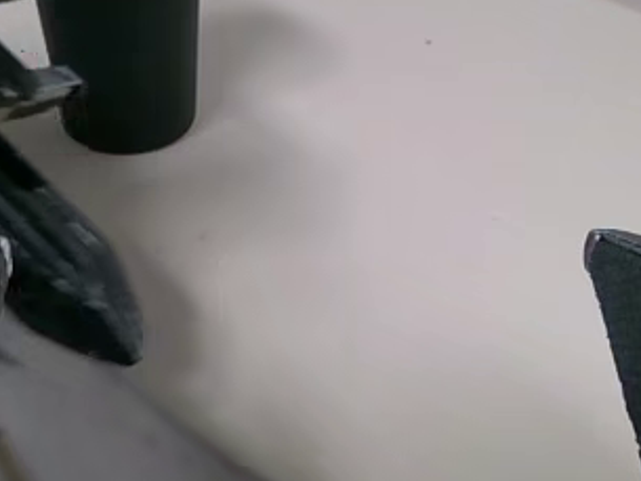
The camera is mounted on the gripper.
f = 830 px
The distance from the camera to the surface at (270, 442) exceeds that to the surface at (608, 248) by 5.1 in.
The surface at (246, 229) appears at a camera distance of 12.0 in.
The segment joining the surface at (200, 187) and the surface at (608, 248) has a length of 9.3 in.
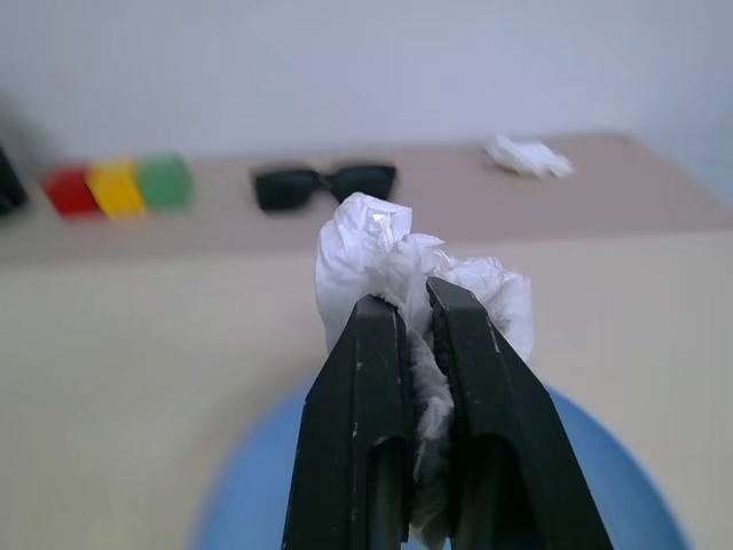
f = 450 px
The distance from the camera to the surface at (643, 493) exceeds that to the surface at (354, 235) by 2.7 in.
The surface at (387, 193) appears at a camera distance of 16.6 in.
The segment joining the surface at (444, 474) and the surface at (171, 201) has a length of 16.8 in.
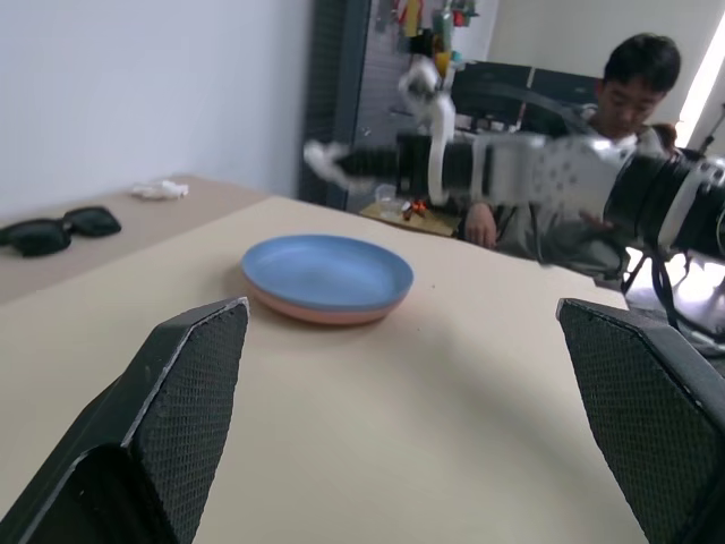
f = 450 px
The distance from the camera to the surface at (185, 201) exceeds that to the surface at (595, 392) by 25.3 in.
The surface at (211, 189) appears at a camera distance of 31.2 in.
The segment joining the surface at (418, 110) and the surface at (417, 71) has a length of 1.2 in.
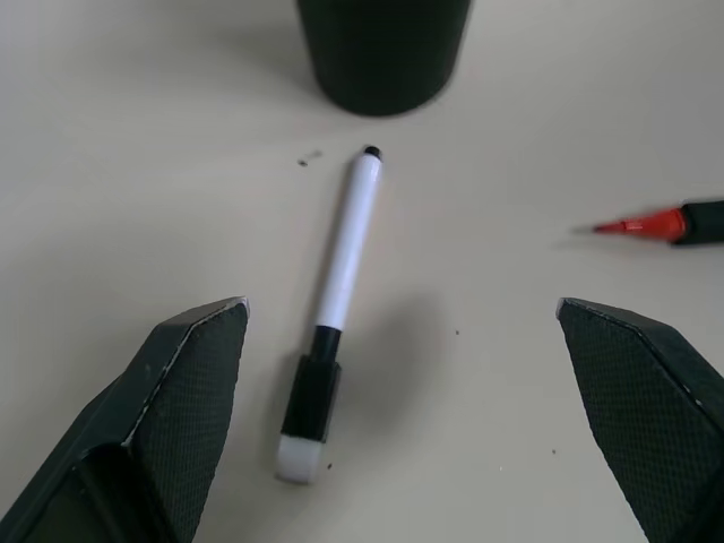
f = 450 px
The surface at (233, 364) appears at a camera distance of 3.6 in.
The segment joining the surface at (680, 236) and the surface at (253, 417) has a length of 5.7 in.
